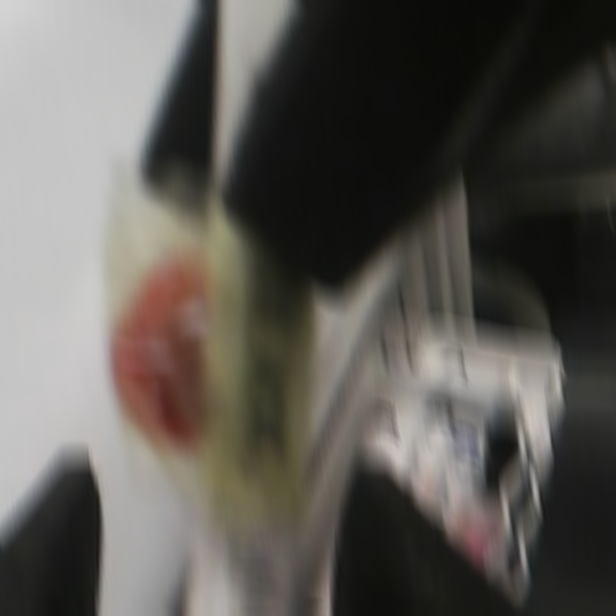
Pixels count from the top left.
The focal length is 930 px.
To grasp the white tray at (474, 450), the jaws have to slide right.
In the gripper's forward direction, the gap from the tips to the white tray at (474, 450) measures 287mm.
